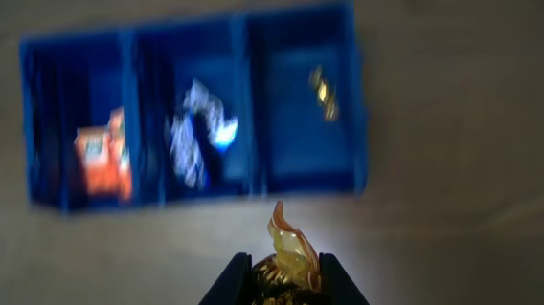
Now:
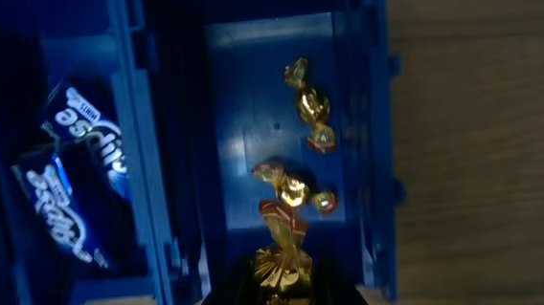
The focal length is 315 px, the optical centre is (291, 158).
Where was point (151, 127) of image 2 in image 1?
[246, 87]
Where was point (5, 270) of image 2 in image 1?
[158, 177]
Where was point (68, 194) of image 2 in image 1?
[191, 137]
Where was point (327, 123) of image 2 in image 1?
[333, 103]
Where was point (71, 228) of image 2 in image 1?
[188, 159]
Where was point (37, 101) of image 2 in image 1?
[171, 95]
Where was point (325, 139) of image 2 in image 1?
[332, 112]
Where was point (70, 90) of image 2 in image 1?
[192, 86]
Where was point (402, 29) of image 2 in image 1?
[377, 49]
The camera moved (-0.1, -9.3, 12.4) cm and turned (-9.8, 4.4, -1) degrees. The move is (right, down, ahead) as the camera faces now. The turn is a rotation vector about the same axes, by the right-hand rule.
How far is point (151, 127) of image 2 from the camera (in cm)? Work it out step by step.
In image 1: (246, 87)
Lens distortion: small
Without the rotation = (246, 87) rotated by (9.8, -4.4, 1) degrees = (219, 25)
Disparity in y = 25 - 127 = -102 px
Pixels from centre = 25 - 158 = -133 px
Depth = (focal length · move down - pixels from centre · move ahead) / disparity = (315 · (-9.3) - (-133) · 12.4) / (-102) = (-2929.5 - (-1649.2)) / (-102) = -1280.3 / (-102) = 12.6 cm
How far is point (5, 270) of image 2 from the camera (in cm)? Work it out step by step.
In image 1: (158, 177)
Lens distortion: small
Without the rotation = (158, 177) rotated by (9.8, -4.4, 1) degrees = (128, 120)
Disparity in y = 120 - 270 = -150 px
Pixels from centre = 120 - 158 = -38 px
Depth = (focal length · move down - pixels from centre · move ahead) / disparity = (315 · (-9.3) - (-38) · 12.4) / (-150) = (-2929.5 - (-471.2)) / (-150) = -2458.3 / (-150) = 16.4 cm
